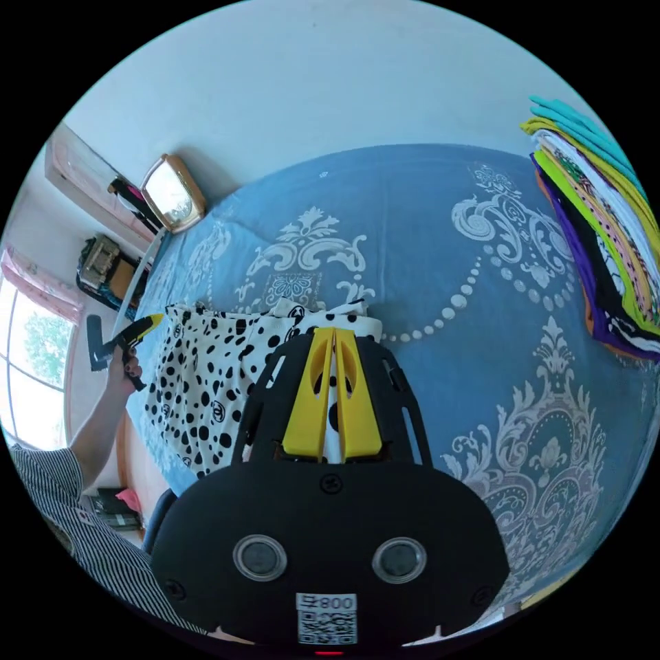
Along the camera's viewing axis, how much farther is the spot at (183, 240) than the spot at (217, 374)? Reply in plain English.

The spot at (183, 240) is 39.1 centimetres farther back.

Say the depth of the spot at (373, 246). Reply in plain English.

The spot at (373, 246) sits about 30.4 centimetres away.

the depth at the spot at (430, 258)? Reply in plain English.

About 26.0 centimetres from the camera.

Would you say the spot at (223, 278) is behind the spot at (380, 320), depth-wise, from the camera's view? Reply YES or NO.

YES.

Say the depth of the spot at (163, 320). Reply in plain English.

It's roughly 55.4 centimetres from the lens.

